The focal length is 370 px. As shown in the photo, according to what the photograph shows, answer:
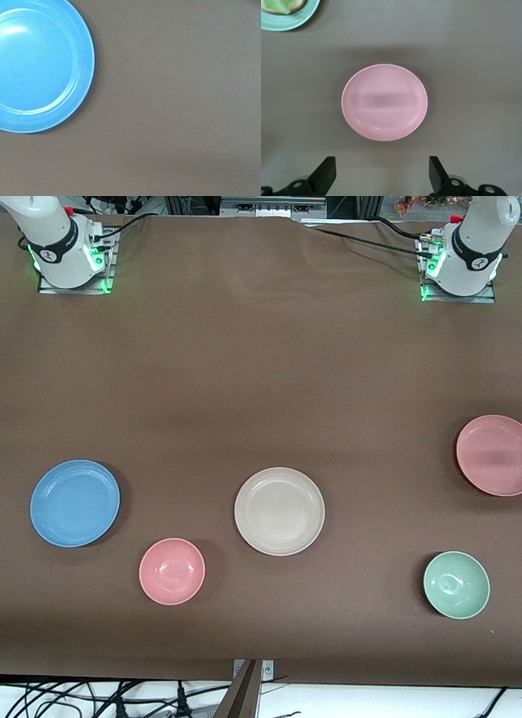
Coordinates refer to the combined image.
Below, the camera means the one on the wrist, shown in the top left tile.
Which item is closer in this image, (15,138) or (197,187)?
(15,138)

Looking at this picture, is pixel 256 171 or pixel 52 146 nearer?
pixel 52 146

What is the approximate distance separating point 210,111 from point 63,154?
0.737 feet

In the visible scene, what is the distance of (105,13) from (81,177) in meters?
0.236

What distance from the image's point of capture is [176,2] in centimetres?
53.9

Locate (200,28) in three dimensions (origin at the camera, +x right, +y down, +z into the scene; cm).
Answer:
(9.5, -9.5, 54.6)

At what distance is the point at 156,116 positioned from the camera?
21.62 inches

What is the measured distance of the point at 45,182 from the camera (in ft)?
1.763

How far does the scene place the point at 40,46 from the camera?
1.685 feet

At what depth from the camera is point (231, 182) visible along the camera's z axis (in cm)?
57.3

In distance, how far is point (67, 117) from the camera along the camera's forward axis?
1.665 feet

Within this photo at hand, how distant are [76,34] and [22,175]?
220mm

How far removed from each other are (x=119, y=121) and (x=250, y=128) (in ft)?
0.640

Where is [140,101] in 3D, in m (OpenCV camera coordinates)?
(0.013, 0.006, 0.545)

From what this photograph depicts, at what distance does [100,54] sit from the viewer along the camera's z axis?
0.532 meters

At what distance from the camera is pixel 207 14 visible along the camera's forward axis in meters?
0.545

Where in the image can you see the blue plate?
[20,57]
